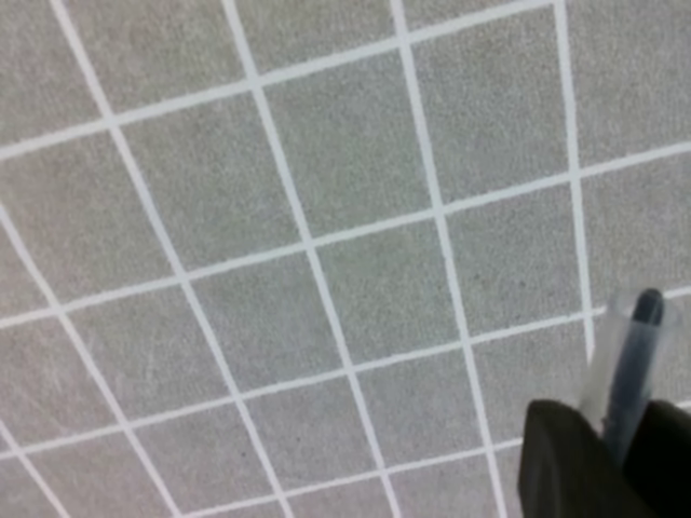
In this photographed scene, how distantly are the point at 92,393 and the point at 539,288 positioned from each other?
0.15m

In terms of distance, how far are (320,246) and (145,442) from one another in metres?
0.10

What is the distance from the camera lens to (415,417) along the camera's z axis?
22.8 cm

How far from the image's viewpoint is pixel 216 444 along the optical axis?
0.23 meters

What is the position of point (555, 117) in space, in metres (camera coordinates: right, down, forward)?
(0.059, -0.043, 0.177)

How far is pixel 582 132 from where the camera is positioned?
0.589ft

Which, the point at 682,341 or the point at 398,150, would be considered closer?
the point at 398,150

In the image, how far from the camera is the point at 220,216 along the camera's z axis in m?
0.18

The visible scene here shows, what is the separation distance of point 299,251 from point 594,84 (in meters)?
0.09

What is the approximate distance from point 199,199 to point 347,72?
53 millimetres

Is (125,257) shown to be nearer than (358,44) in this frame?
No

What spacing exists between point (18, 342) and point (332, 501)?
12.3 cm

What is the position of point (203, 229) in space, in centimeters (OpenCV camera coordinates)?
(-3.7, -1.4, 18.7)

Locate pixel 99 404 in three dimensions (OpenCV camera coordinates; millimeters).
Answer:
(-77, 41, 217)

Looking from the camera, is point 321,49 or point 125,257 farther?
point 125,257

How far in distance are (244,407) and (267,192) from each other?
7.9 cm

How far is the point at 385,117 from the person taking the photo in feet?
0.57

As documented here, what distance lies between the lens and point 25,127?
17.0 centimetres

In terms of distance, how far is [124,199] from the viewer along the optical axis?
0.594ft

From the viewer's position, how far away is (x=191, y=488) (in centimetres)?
24.0

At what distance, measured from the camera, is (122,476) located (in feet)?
0.77

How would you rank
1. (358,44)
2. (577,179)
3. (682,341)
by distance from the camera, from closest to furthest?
1. (358,44)
2. (577,179)
3. (682,341)

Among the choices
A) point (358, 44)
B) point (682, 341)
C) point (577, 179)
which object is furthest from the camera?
point (682, 341)
